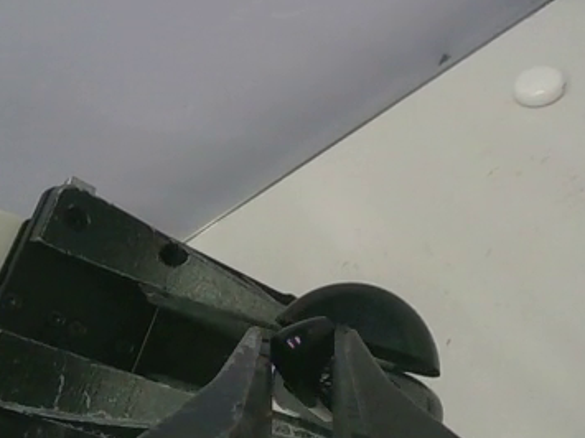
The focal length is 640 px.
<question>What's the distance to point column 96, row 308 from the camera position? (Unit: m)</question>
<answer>0.215 m</answer>
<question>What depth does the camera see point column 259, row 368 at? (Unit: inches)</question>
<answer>4.5 in</answer>
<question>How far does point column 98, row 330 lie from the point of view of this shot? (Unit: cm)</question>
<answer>21.4 cm</answer>
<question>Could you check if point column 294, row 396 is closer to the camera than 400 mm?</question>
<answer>yes</answer>
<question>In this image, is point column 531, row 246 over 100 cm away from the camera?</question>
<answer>no</answer>
